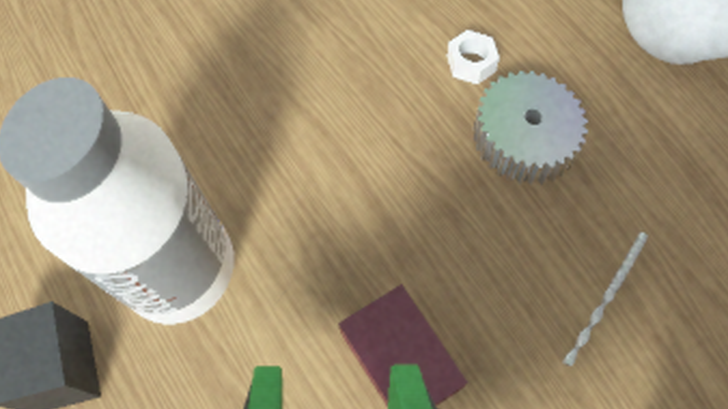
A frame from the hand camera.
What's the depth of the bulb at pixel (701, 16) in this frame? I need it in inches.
I'd say 9.2 inches.
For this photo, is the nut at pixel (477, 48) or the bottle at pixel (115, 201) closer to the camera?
That's the bottle.
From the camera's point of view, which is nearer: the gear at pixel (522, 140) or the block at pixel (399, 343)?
The block, by the look of it.
